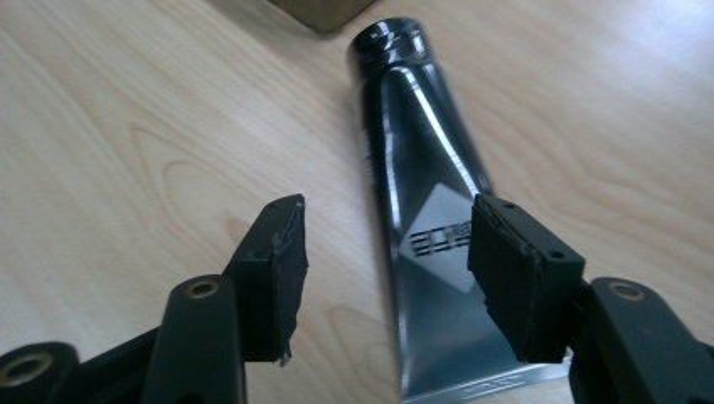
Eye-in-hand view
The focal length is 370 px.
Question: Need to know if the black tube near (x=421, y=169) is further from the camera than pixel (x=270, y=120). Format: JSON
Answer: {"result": false}

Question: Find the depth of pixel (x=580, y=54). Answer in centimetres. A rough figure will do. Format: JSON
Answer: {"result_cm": 19}

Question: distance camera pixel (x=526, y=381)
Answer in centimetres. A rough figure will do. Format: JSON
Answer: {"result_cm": 13}

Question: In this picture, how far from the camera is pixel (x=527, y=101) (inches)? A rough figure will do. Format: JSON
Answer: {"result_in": 7}

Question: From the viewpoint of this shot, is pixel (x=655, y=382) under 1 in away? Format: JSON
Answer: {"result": false}

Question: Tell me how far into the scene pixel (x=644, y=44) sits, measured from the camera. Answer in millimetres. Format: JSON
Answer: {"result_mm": 191}

